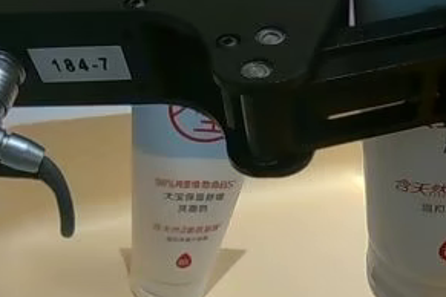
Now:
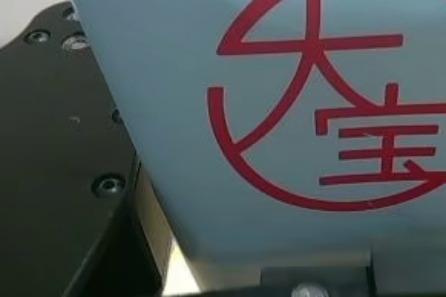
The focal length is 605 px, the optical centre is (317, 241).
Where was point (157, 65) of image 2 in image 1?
out of view
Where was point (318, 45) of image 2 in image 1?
out of view
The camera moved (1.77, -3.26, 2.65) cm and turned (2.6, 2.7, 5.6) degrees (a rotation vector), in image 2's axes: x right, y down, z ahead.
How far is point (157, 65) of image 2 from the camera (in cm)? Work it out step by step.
In image 1: out of view, so can't triangulate
Depth by eye: about 7.4 cm
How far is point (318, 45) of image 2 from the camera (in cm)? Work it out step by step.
In image 1: out of view, so can't triangulate
Depth by eye: about 7.2 cm
